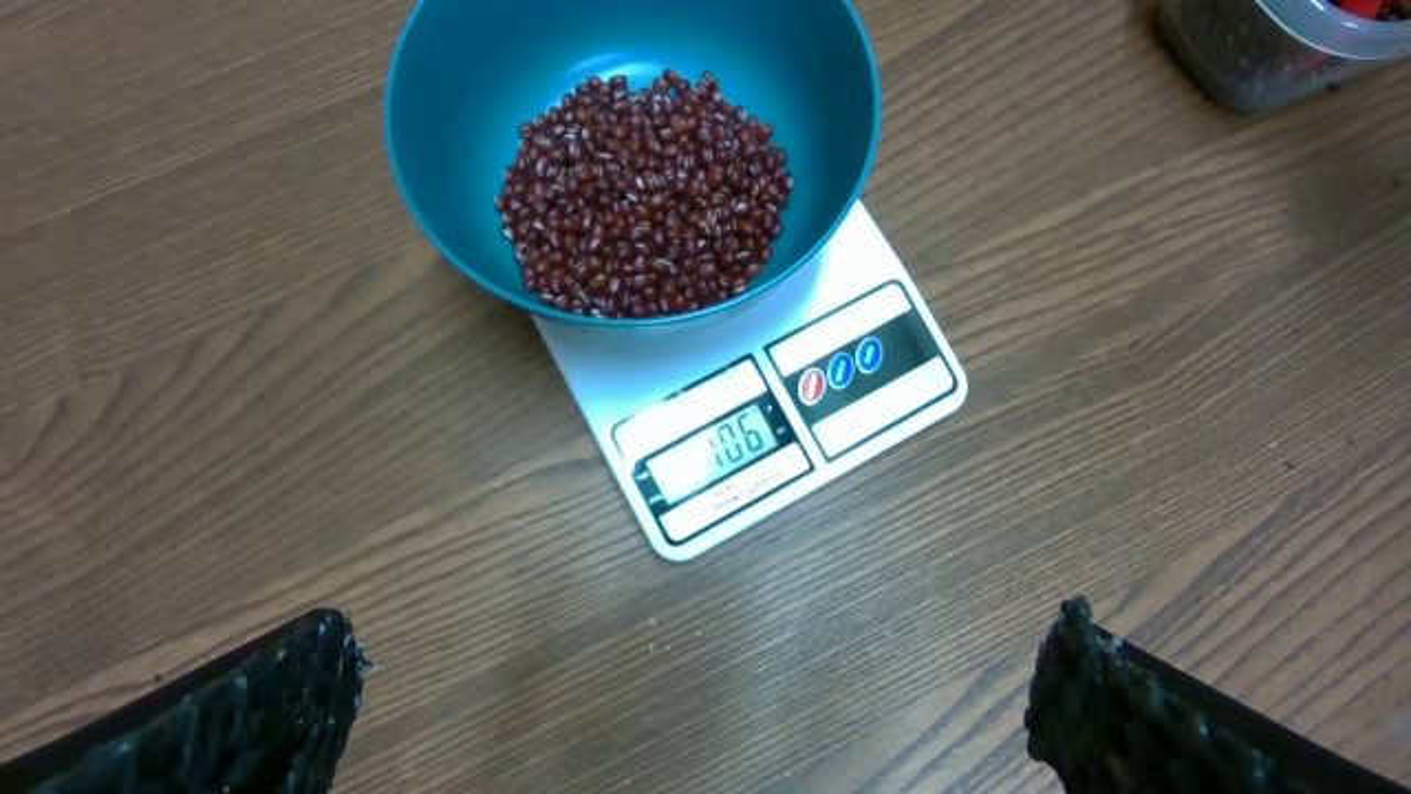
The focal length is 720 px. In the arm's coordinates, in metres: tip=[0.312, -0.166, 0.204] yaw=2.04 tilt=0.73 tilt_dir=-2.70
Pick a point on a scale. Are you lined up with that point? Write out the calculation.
Scale: at (882, 398)
Spot straight below the gripper: (695, 618)
Error right in the image ≈ 0.080 m
Error up in the image ≈ 0.091 m
Image right, in the arm's axes = (cos(yaw), sin(yaw)) = (cos(2.04), sin(2.04)) = (-0.452, 0.892)
Image up, in the arm's axes = (-sin(yaw), cos(yaw)) = (-0.892, -0.452)
Move = error right × image right + error up × image up = 0.080 × (-0.452, 0.892) + 0.091 × (-0.892, -0.452) = (-0.117, 0.030) m
New position = tip + move = (0.312, -0.166) + (-0.117, 0.030) = (0.195, -0.136) m
Length of the move = √((-0.117)² + 0.030²) = 0.121 m
Lined up (within 0.02 m)? 0.121 ≥ 0.02, so no
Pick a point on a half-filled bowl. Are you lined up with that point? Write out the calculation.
Half-filled bowl: at (444, 111)
Spot straight below the gripper: (695, 618)
Error right in the image ≈ -0.096 m
Error up in the image ≈ 0.181 m
Image right, in the arm's axes = (cos(yaw), sin(yaw)) = (cos(2.04), sin(2.04)) = (-0.452, 0.892)
Image up, in the arm's axes = (-sin(yaw), cos(yaw)) = (-0.892, -0.452)
Move = error right × image right + error up × image up = -0.096 × (-0.452, 0.892) + 0.181 × (-0.892, -0.452) = (-0.118, -0.167) m
New position = tip + move = (0.312, -0.166) + (-0.118, -0.167) = (0.194, -0.333) m
Length of the move = √((-0.118)² + (-0.167)²) = 0.204 m
Lined up (within 0.02 m)? 0.204 ≥ 0.02, so no
